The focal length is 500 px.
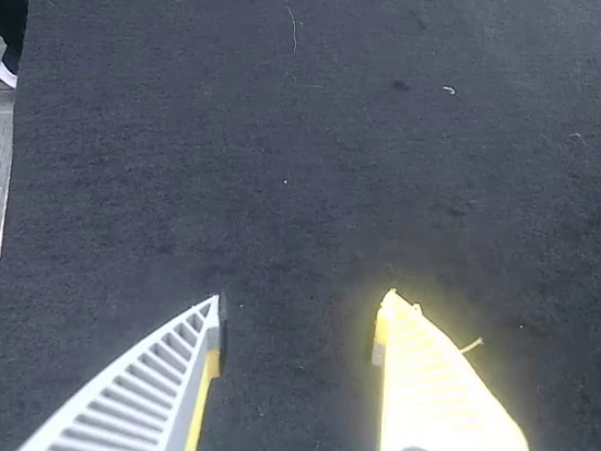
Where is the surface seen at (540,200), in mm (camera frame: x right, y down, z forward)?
(135, -14, 287)

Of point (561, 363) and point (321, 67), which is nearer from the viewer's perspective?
point (561, 363)

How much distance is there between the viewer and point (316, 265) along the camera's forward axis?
0.248 m

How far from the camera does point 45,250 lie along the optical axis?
9.13 inches

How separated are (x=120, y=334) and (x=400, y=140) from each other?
19.0cm

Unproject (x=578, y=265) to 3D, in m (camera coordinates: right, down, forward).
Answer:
(0.145, 0.021, 0.265)

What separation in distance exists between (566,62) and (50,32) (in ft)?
1.146

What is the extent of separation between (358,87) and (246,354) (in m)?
0.187

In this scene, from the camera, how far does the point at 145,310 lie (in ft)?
0.730

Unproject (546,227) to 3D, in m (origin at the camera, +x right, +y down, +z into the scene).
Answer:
(0.134, 0.001, 0.277)

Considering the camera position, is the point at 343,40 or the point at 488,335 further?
the point at 343,40

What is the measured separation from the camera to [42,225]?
0.783 ft

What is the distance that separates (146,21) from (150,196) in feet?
0.481

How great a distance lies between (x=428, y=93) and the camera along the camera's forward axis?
0.324m

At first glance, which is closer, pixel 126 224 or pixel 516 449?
pixel 516 449

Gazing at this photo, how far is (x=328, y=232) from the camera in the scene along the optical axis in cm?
25.9

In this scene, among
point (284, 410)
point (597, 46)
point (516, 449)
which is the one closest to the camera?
point (516, 449)

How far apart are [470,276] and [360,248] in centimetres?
5.7

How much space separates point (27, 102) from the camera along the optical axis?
0.280m

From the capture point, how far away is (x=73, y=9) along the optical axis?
33.1 cm

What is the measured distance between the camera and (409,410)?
89 mm

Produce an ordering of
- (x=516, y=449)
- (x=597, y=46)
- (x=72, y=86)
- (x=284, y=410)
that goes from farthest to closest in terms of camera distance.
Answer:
1. (x=597, y=46)
2. (x=72, y=86)
3. (x=284, y=410)
4. (x=516, y=449)

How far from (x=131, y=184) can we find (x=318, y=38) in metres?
0.169
